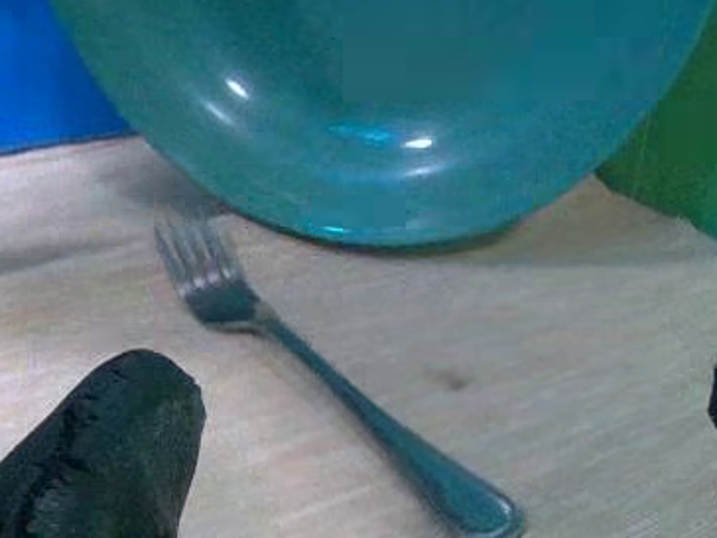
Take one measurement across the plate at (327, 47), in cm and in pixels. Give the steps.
Physical span: about 22.7 cm
Opposite edges: (77, 47), (692, 47)
Span in the image = 692 - 77 = 615 px
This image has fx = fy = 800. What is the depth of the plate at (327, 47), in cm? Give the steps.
Distance from the camera = focal length * physical span / span in the image = 800 * 22.7 / 615 = 29.5 cm
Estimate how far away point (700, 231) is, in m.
0.331
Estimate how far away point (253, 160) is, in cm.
33.6
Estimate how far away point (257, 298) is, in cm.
28.0
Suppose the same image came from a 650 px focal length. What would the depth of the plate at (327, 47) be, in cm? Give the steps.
Distance from the camera = focal length * physical span / span in the image = 650 * 22.7 / 615 = 24.0 cm
